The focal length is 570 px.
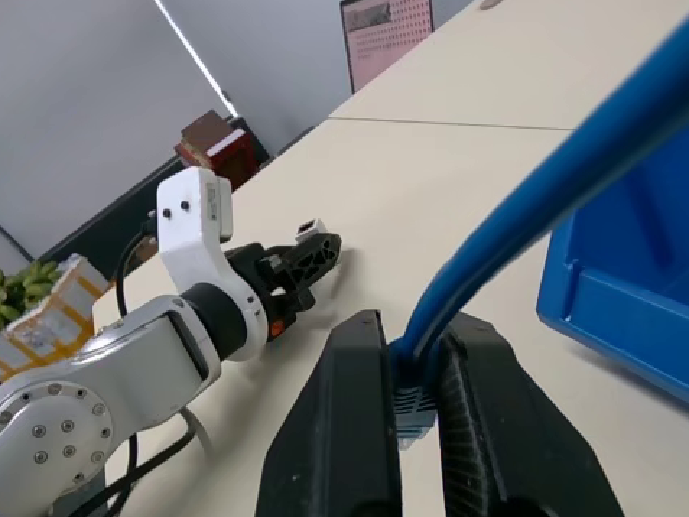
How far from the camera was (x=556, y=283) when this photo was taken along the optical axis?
0.211 meters

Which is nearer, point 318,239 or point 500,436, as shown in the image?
point 500,436

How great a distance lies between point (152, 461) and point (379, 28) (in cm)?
103.6

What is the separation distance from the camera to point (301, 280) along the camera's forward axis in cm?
36.3

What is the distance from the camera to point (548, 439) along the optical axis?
0.063 metres

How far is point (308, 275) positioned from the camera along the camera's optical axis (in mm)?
370

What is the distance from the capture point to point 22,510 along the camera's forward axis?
25.0 centimetres

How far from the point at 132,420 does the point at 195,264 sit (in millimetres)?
92

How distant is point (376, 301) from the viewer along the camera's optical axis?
0.356 metres

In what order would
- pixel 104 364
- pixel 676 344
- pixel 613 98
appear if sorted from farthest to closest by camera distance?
1. pixel 104 364
2. pixel 676 344
3. pixel 613 98

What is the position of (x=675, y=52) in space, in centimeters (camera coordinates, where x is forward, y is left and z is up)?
(4.2, -2.4, 1.5)

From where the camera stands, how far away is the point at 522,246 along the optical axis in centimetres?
6.0

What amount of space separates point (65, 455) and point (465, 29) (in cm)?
61.6

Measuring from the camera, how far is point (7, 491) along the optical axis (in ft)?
0.805

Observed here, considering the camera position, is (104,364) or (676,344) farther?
(104,364)

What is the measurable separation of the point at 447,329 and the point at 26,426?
23.4 cm

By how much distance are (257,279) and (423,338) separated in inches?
10.84

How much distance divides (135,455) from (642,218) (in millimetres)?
310

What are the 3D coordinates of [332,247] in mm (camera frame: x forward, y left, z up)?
(386, 8, 7)

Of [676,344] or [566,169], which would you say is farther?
[676,344]

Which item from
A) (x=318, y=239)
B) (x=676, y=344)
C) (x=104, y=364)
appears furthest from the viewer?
(x=318, y=239)

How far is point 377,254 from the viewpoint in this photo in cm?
39.7

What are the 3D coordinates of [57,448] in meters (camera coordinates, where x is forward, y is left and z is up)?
(0.254, 0.130, -0.086)
